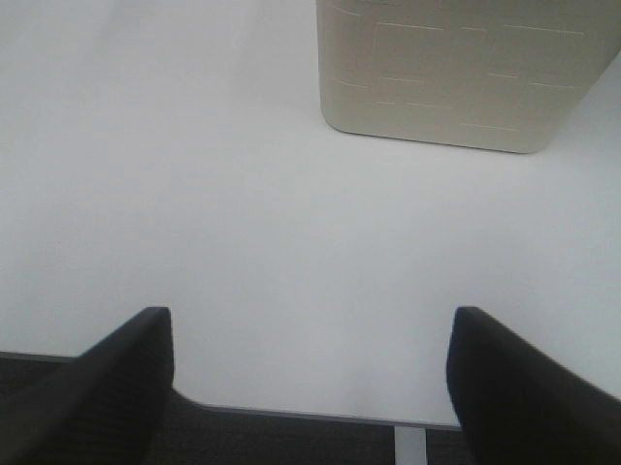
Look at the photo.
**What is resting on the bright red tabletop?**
The surface is white, not red, and a beige container is resting on it.

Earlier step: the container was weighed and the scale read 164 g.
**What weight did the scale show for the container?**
The scale showed 164 g.

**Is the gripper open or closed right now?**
The gripper is open, with a wide gap between its two fingers.

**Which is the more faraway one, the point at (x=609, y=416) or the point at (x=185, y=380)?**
the point at (x=185, y=380)

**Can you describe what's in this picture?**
A beige container with horizontal lines on its side sits on a plain white surface, with two dark, blurry gripper fingers at the bottom edge of the view.

